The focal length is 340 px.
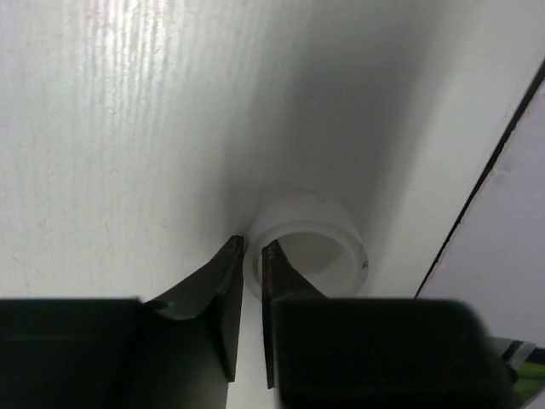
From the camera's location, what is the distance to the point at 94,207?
13.6 centimetres

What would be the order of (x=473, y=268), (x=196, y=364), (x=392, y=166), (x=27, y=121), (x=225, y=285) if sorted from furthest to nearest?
(x=473, y=268) > (x=392, y=166) > (x=27, y=121) > (x=225, y=285) > (x=196, y=364)

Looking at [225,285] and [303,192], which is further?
[303,192]

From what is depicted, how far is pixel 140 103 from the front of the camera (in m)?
0.119

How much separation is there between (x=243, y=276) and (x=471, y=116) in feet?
0.380

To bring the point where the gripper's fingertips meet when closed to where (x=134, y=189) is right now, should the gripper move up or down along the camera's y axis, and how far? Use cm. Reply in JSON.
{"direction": "up", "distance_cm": 2.4}

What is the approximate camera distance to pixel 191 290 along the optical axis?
0.086 meters

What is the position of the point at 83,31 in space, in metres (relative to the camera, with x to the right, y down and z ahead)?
(-0.059, -0.057, 0.106)

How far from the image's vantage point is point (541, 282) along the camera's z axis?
7.02 inches

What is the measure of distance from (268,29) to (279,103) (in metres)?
0.025

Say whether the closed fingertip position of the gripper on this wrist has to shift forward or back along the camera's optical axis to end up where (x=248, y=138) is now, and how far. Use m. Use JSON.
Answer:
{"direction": "back", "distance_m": 0.021}

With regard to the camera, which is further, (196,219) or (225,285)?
(196,219)

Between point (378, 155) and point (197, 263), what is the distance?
9.3cm

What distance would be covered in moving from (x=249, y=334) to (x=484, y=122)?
0.148 metres

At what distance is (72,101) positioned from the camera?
0.381ft

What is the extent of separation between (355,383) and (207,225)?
0.397ft

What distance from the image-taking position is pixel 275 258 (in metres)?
0.113

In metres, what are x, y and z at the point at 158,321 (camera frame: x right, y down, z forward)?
(-0.013, 0.014, 0.042)

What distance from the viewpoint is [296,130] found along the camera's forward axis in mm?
128

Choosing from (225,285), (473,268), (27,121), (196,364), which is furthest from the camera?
(473,268)

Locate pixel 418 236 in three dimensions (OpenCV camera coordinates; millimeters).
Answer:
(72, 14, 158)

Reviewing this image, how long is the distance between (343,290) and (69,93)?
0.134m

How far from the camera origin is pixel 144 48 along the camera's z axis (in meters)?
0.110

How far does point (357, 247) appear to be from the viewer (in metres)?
0.144

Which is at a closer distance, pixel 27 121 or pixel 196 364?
pixel 196 364

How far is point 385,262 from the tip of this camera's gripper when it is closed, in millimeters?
66

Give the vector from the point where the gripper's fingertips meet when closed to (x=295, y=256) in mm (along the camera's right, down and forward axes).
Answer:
(18, 5, 0)
